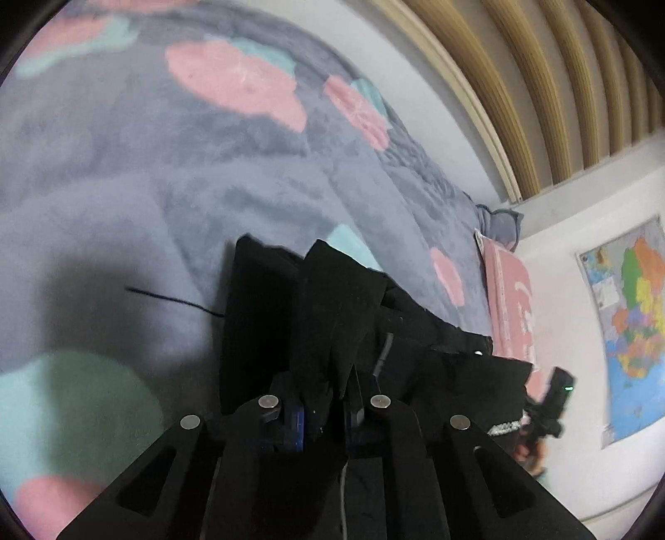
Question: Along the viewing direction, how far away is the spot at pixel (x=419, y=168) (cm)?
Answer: 64.2cm

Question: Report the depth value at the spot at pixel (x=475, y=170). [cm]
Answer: 79.0cm

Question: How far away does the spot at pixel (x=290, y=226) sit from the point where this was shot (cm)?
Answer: 22.4cm

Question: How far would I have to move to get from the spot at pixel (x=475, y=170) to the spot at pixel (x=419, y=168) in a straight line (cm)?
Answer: 35.2cm

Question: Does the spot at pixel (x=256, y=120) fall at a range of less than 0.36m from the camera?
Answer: yep

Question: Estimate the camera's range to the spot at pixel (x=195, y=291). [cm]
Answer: 15.1cm

